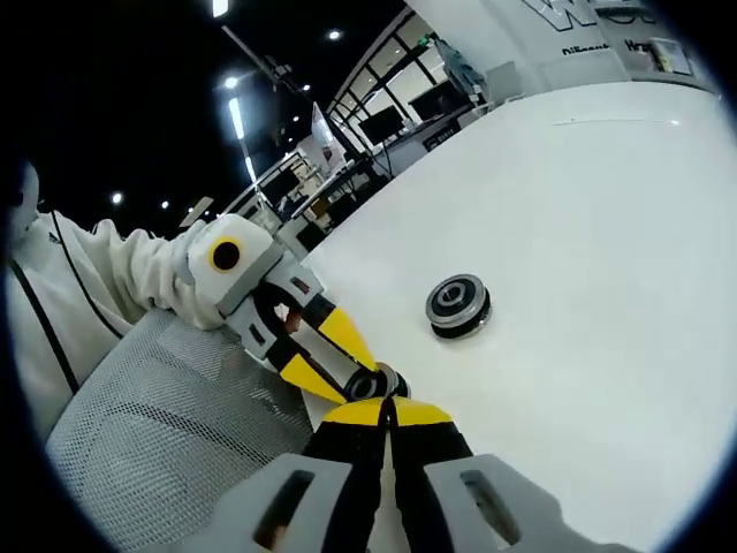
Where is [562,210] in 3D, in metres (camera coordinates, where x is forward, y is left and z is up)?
(0.159, -0.156, 0.062)

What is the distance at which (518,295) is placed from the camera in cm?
13.8

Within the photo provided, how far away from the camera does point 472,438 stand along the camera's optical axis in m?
0.094

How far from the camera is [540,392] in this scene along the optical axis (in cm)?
8.8

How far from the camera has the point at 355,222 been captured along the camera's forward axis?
54.9 cm

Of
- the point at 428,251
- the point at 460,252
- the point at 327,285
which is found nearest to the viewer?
the point at 460,252

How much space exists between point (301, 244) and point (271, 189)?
1060 mm

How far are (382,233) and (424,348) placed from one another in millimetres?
251

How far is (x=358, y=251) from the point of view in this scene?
0.385 meters

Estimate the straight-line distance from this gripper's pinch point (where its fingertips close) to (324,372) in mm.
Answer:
50

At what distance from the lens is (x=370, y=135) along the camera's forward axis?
7.925 ft

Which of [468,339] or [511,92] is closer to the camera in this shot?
[468,339]

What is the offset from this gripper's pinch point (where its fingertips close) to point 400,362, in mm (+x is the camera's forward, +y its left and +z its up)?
(37, -10, 7)

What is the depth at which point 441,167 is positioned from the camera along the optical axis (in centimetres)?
47.0

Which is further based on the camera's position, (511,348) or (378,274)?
(378,274)

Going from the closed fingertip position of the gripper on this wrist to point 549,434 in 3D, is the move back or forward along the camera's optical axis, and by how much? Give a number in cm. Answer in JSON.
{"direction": "back", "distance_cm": 5.5}

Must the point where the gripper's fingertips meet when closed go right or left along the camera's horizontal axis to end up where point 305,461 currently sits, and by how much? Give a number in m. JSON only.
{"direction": "left", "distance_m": 0.025}

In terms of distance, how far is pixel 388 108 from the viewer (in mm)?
2380

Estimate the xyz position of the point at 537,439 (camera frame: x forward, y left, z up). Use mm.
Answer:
(73, -68, -68)

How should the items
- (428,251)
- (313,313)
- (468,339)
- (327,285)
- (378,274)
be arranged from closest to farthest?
(468,339) → (313,313) → (428,251) → (378,274) → (327,285)

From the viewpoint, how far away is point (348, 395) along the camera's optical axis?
142 mm

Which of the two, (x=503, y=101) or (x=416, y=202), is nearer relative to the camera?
(x=416, y=202)

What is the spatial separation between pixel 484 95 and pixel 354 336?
265.4 cm

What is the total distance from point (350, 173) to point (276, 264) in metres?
0.679

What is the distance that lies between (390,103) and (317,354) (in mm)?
4805

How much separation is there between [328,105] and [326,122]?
5052 millimetres

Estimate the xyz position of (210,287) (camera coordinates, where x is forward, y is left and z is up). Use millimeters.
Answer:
(146, 123, -3)
